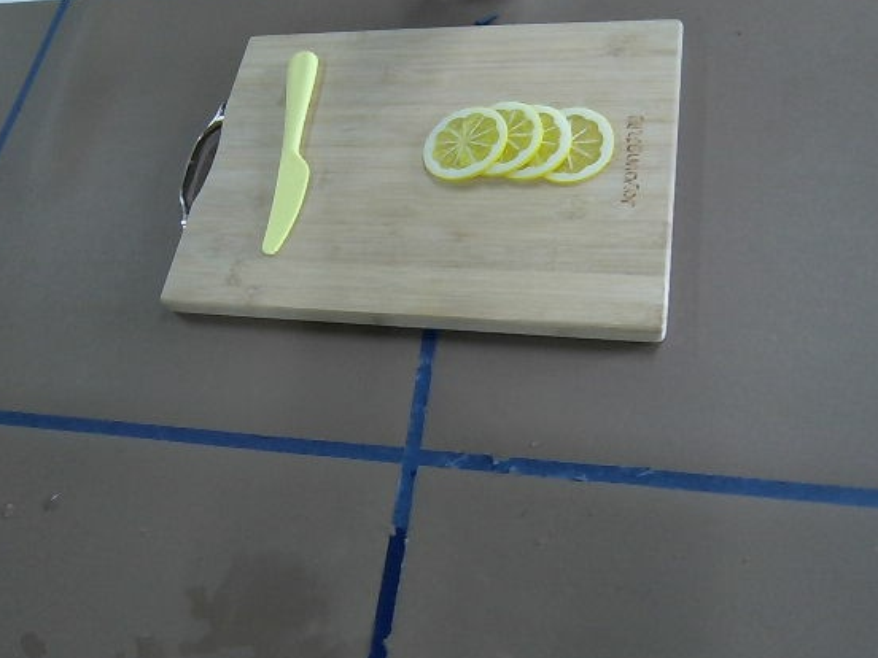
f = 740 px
- Quick check: width of the wooden cutting board?
- around 32.3 centimetres
- Along the viewing direction, how far away is the wooden cutting board?
- around 47.9 centimetres
